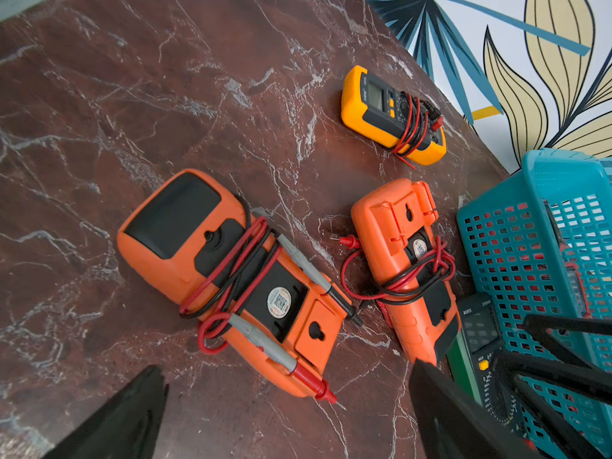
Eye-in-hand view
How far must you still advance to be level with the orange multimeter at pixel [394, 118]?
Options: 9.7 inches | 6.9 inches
9.7 inches

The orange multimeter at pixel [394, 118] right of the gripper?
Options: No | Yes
Yes

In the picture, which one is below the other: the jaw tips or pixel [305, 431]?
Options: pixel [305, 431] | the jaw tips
pixel [305, 431]

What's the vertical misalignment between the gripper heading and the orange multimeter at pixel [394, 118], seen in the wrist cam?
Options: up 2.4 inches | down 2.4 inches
up 2.4 inches

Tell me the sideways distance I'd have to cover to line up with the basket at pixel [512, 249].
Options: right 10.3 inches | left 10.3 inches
right 10.3 inches

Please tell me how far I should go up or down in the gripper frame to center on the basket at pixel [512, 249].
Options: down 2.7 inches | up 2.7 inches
down 2.7 inches

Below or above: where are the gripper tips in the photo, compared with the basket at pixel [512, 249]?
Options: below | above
below

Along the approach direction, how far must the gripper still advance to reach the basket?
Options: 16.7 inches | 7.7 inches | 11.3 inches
7.7 inches

